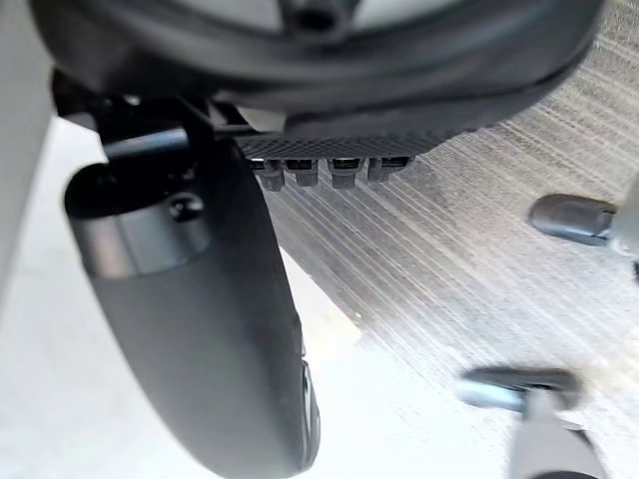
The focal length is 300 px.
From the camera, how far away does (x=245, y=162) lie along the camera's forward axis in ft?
0.204

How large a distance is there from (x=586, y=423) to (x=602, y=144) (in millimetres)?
460

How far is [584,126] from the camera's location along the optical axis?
469 mm

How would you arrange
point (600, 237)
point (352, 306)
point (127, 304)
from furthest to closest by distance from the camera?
point (352, 306) → point (600, 237) → point (127, 304)

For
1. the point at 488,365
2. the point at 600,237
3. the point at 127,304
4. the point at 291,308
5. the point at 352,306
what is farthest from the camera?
the point at 352,306

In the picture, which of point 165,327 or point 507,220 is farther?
point 507,220

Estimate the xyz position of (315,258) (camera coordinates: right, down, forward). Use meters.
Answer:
(-0.021, 0.033, 0.741)

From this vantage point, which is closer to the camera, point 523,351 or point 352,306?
point 523,351

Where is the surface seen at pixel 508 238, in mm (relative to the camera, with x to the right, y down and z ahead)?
(331, -14, 536)

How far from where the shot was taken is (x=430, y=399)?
2.047 ft

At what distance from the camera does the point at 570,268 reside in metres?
0.496

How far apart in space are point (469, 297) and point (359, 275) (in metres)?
0.228

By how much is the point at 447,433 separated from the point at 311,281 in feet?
1.404

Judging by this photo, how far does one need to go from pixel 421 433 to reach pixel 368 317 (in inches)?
10.20

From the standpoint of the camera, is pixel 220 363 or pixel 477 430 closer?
pixel 220 363

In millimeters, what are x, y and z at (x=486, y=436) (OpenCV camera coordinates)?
(313, 365, 574)

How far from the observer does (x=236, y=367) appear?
0.197 ft

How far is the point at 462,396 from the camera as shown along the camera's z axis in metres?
0.586

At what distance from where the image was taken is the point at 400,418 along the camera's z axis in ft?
2.156

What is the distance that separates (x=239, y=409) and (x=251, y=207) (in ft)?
0.139

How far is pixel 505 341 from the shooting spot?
55.1 centimetres

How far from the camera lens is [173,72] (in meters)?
0.046

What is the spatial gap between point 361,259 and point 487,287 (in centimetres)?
25.4
